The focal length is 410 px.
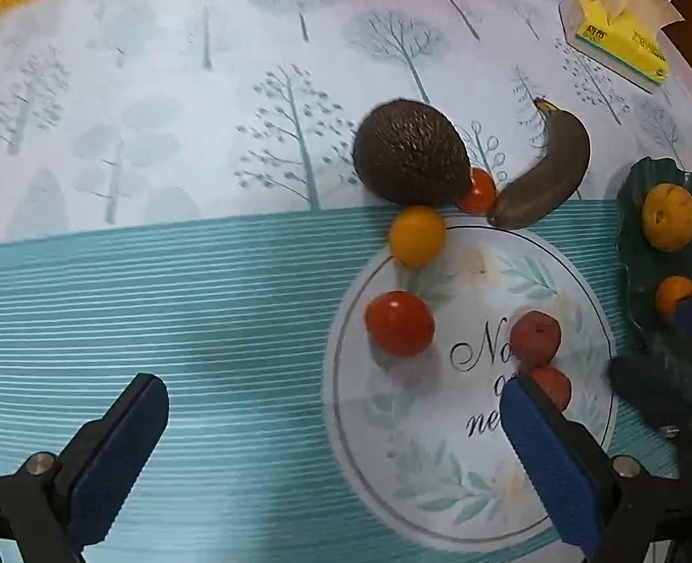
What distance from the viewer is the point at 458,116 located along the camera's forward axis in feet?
0.926

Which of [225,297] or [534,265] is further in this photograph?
[534,265]

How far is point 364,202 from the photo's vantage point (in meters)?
0.244

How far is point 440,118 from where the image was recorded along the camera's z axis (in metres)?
0.204

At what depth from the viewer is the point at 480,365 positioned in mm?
221

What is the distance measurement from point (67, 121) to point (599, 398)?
0.423m

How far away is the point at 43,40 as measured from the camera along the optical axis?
0.259 metres

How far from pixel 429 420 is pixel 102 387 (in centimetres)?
17.6

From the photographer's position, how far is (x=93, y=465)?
68 mm

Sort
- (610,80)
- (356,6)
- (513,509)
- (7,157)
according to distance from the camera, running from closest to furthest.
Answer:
(513,509) → (7,157) → (356,6) → (610,80)

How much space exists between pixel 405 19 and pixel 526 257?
0.799ft

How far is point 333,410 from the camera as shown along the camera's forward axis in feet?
0.663

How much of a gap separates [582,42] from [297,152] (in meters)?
0.364

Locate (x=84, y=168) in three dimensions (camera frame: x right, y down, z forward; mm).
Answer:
(-174, -74, 223)

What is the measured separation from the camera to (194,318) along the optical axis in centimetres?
20.6

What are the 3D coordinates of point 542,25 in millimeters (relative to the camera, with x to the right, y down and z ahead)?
(231, -290, 361)

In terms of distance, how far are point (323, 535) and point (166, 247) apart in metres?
0.179

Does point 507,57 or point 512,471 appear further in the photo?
point 507,57

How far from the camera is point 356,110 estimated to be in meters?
0.269

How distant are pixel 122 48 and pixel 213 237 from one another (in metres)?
0.208

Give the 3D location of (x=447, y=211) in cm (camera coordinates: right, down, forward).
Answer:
(6.5, -4.4, 25.1)

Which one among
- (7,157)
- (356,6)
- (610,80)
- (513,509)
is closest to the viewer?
(513,509)

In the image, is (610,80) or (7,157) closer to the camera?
(7,157)
